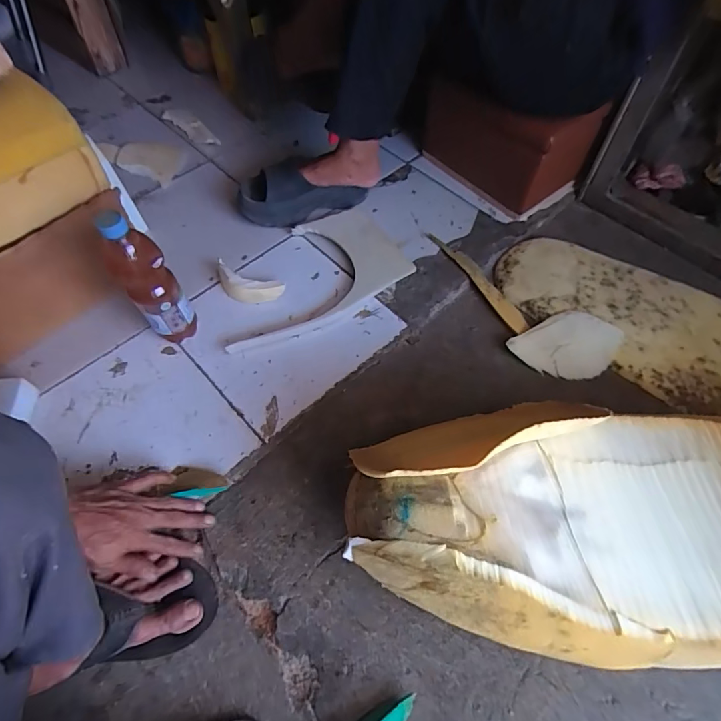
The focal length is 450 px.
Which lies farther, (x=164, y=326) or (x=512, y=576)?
(x=164, y=326)

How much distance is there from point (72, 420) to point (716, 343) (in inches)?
38.50

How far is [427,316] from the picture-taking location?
29.59 inches

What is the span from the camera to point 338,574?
0.55 m

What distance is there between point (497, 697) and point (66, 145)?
2.661ft

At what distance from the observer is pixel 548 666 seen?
0.50 meters

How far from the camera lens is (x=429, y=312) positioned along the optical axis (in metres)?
0.76

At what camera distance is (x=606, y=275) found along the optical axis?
0.77m

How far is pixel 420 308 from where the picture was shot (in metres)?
0.76

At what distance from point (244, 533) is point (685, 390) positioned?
0.66 metres

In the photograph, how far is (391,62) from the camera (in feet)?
2.28

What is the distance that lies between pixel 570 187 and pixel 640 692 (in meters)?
0.82

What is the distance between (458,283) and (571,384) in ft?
0.82

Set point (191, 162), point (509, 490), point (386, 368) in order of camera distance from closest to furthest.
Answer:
point (509, 490)
point (386, 368)
point (191, 162)

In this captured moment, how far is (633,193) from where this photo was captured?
2.871 feet

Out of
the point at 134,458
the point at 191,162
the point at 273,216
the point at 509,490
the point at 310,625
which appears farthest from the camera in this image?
the point at 191,162

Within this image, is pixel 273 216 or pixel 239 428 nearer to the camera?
pixel 239 428

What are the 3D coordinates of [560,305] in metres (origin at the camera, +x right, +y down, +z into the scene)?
(0.333, -0.091, 0.743)

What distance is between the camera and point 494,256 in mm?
811

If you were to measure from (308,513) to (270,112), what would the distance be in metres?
0.78

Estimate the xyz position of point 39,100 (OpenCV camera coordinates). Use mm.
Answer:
(-369, -299, 514)

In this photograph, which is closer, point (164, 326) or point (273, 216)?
point (164, 326)

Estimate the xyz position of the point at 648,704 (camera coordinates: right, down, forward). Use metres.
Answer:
(0.309, 0.369, 0.480)
